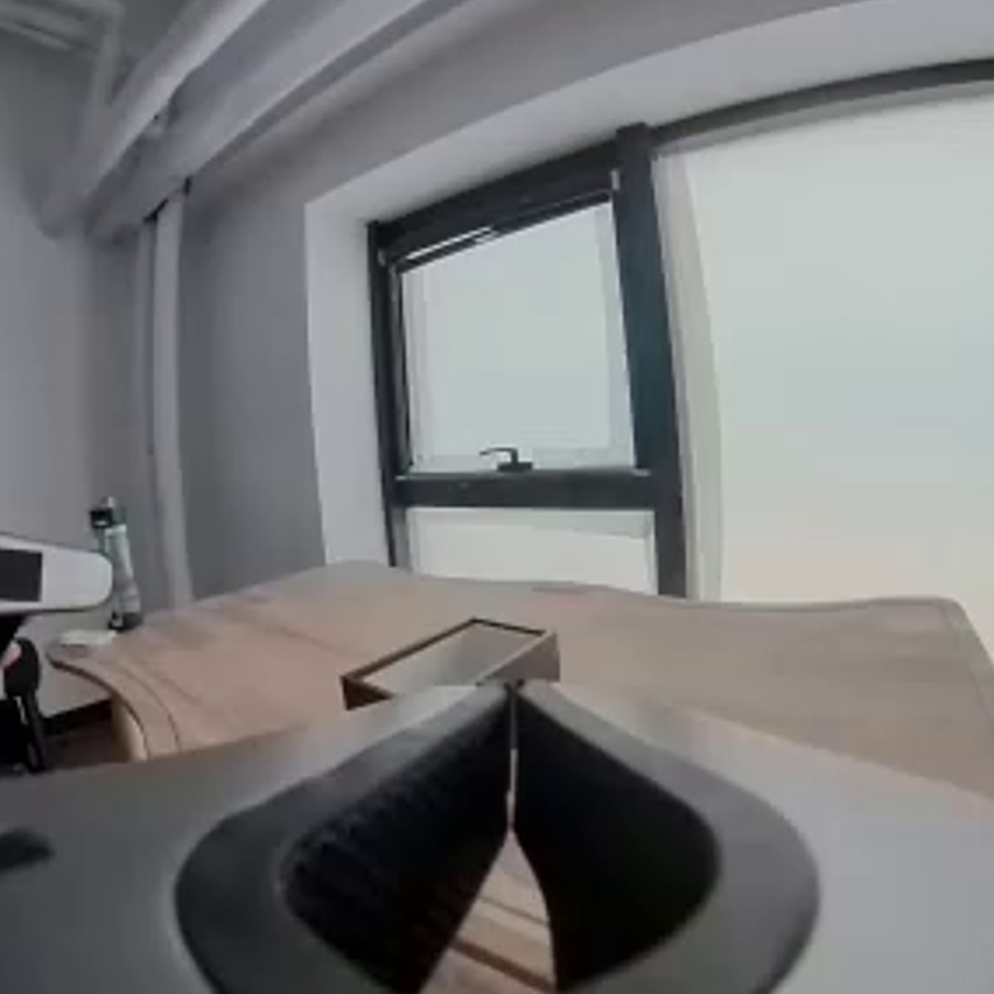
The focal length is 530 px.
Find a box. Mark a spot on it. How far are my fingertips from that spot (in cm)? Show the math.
Where the fingertips would meet: at (482, 673), depth: about 10.7 cm
Box: at (449, 659), depth: about 59.2 cm
Forward = object depth - fingertip depth = 59.2 - 10.7 = 48.5 cm
Right of the fingertips: about -7.1 cm
Down from the fingertips: about 22.6 cm
Distance = sqrt(forward^2 + right^2 + down^2) = sqrt(48.5^2 + (-7.1)^2 + 22.6^2) = 54.0 cm
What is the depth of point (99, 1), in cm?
142.2
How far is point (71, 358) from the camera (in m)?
1.825
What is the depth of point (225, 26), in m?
0.933
